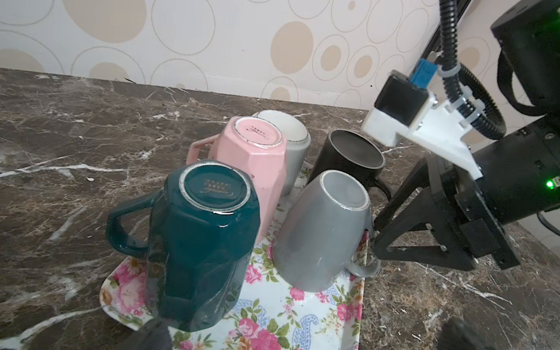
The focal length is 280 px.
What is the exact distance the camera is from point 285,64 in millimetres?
626

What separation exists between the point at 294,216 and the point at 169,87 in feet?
1.207

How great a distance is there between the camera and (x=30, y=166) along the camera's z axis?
0.305 meters

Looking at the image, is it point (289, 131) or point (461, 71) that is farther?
point (289, 131)

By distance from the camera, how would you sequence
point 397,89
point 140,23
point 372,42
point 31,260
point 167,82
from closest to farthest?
point 397,89, point 31,260, point 140,23, point 167,82, point 372,42

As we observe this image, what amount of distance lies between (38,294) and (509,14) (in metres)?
0.378

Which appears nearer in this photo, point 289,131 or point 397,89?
point 397,89

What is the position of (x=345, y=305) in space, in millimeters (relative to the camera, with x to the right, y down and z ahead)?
(71, 130, 285)

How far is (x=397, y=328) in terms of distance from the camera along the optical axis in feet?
0.934

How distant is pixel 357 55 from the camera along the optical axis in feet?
2.267

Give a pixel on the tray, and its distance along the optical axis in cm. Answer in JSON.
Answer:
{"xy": [297, 342], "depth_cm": 24.3}

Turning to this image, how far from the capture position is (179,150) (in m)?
0.395

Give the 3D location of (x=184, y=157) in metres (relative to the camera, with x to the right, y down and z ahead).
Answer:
(-0.127, -0.021, 0.385)

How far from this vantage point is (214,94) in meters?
0.544

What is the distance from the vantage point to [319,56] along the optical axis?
25.59 inches

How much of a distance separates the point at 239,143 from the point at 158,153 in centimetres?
18.2

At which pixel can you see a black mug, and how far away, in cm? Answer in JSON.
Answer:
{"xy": [352, 159], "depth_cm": 31.7}

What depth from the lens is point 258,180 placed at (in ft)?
0.818

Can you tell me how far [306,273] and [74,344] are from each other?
18.5 centimetres
